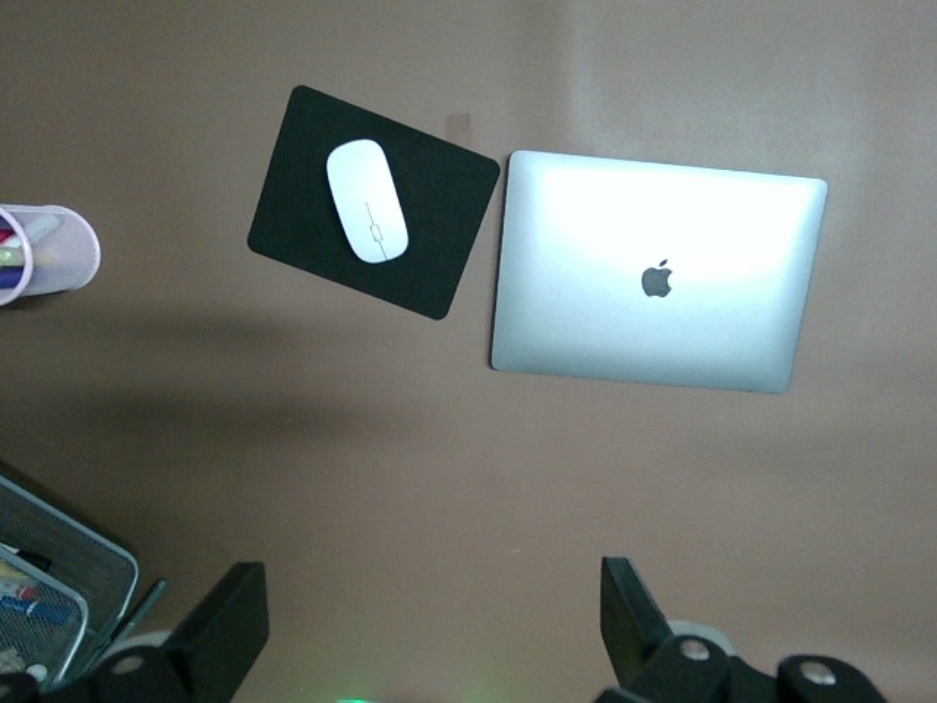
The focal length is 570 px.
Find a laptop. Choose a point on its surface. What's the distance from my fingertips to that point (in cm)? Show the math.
Where the fingertips would meet: pixel (437, 572), depth ≈ 16.4 cm
Laptop: pixel (646, 271), depth ≈ 54.6 cm
Forward = object depth − fingertip depth = 54.6 − 16.4 = 38.2 cm
Right of the fingertips ≈ 17.7 cm
Down from the fingertips ≈ -14.5 cm
Total distance = √(forward² + right² + down²) = √(38.2² + 17.7² + (-14.5)²) = 44.5 cm
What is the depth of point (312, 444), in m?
0.590
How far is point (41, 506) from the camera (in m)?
0.565
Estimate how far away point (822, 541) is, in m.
0.610
